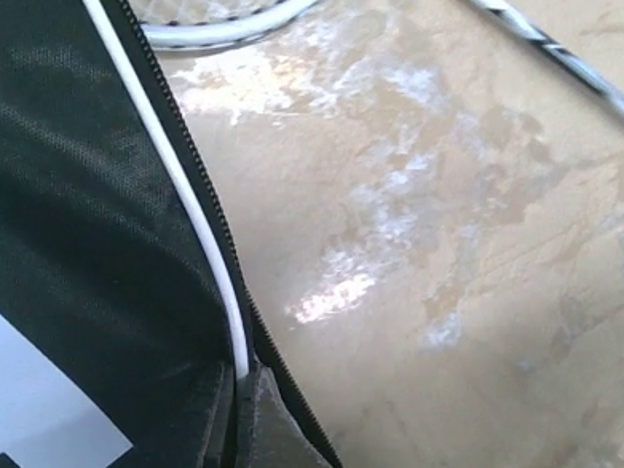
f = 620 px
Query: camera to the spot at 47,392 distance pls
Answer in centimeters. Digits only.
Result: 15.8
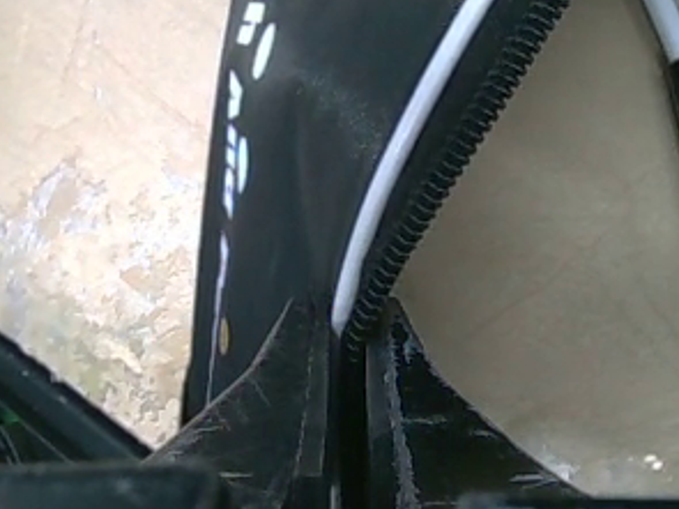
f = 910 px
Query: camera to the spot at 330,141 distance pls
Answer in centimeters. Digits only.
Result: 14.1
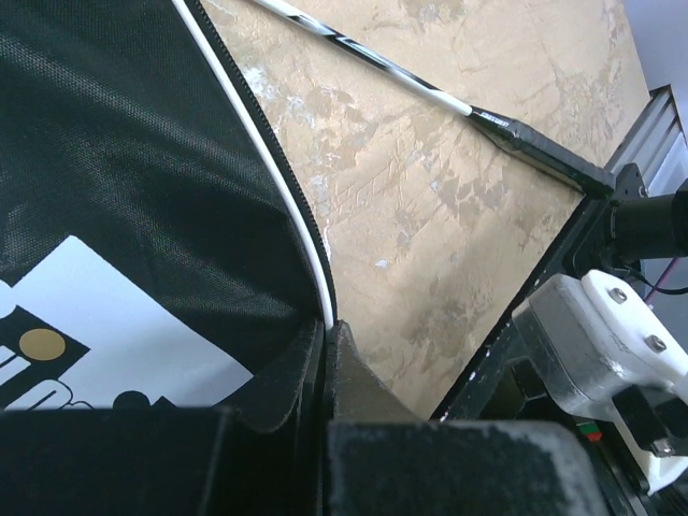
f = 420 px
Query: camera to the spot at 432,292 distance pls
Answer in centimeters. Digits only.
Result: 29.3
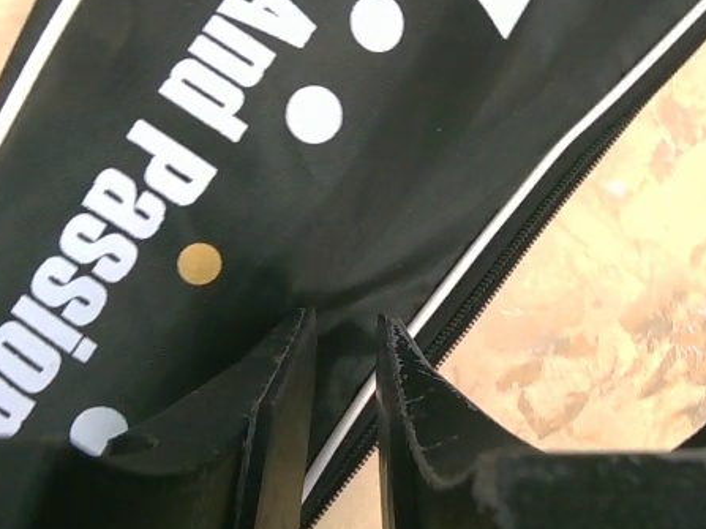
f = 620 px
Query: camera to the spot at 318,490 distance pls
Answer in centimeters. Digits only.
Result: 17.9
